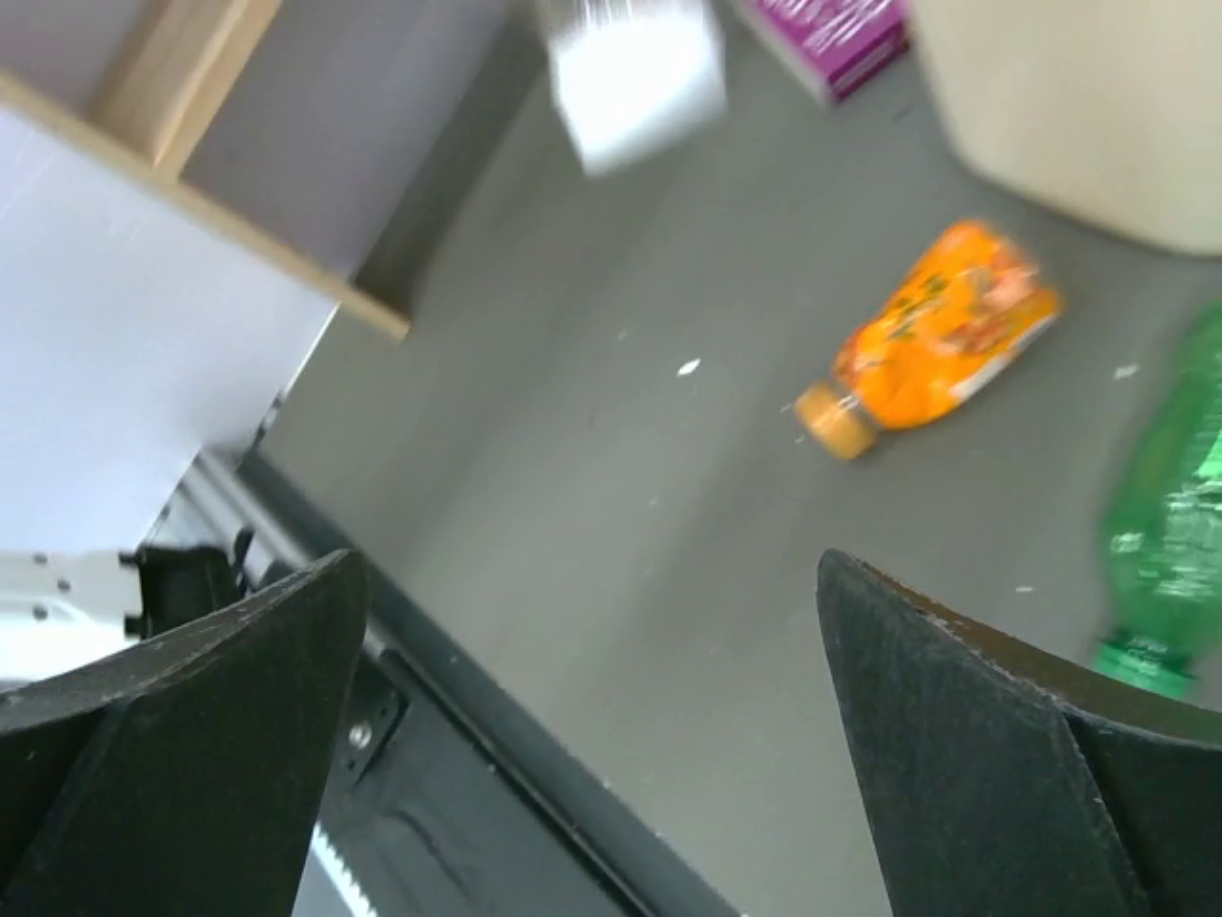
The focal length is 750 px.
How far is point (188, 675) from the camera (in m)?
0.08
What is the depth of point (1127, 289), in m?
0.34
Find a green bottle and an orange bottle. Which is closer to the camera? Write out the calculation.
Green bottle: pixel (1159, 533), depth ≈ 26.8 cm
Orange bottle: pixel (969, 304), depth ≈ 31.8 cm
Depths: 26.8 < 31.8
Closer to the camera: green bottle
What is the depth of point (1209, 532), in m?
0.26
